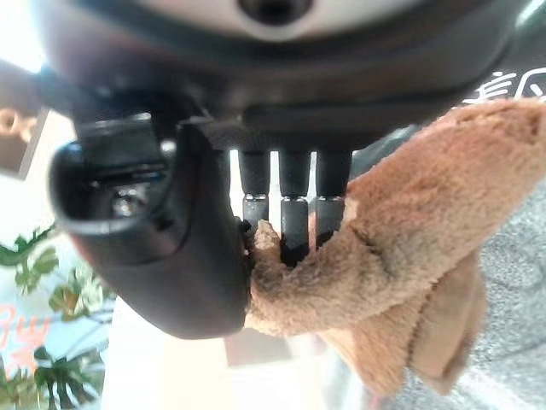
The distance from the camera to the point at [373, 172] minus the distance to the point at [466, 182] comes out to 0.025 metres.
The camera sees the point at [476, 21] at a depth of 0.042 metres.
Between the point at [300, 233] and the point at [373, 141], the one that lies farther from the camera is the point at [300, 233].
The depth at the point at [256, 193] is 0.122 metres.
From the viewpoint of this photo, the point at [285, 328] is 0.091 metres away.
